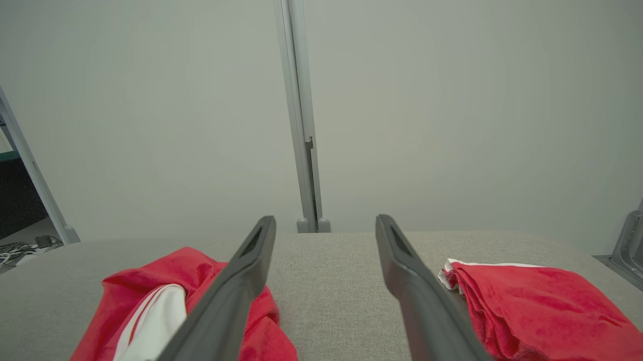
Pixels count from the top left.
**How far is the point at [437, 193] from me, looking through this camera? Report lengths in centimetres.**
About 70.7 centimetres.

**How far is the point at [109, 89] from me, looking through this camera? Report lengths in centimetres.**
About 70.9 centimetres.

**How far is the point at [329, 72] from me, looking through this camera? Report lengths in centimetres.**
About 62.8 centimetres.

